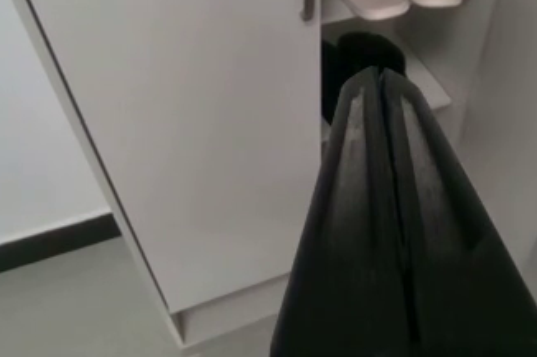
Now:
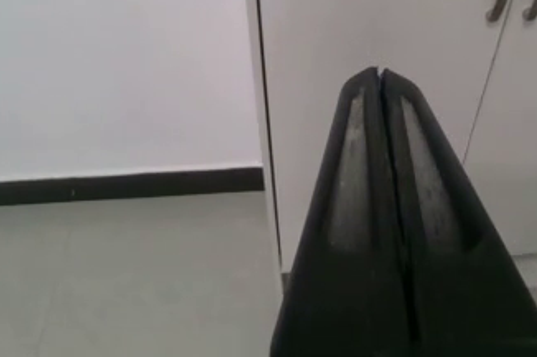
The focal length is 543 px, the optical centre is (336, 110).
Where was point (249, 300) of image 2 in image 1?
[147, 345]
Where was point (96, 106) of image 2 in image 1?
out of view
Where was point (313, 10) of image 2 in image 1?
[114, 43]
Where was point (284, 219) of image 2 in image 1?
[153, 261]
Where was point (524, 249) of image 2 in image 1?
hidden
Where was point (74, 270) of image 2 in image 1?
out of view
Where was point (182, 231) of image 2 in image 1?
[59, 291]
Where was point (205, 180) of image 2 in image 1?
[75, 231]
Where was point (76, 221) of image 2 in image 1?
out of view
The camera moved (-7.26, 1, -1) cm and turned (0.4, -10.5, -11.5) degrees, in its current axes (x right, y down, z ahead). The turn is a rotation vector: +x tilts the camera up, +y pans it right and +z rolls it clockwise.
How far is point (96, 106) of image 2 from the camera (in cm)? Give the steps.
Same point in image 1: out of view, so can't triangulate
Depth ≈ 100.2 cm
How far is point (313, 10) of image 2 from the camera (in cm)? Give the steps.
Same point in image 1: (114, 43)
Lens distortion: small
Without the rotation = (114, 43) rotated by (-0.4, 10.5, 11.5) degrees = (239, 19)
Disparity in x = 239 - 313 = -74 px
Pixels from centre = 239 - 336 = -97 px
Depth = (focal length · move right - pixels from centre · move ahead) / disparity = (543 · (-7.26) - (-97) · (-1)) / (-74) = (-3942.18 - 97) / (-74) = -4039.18 / (-74) = 54.6 cm
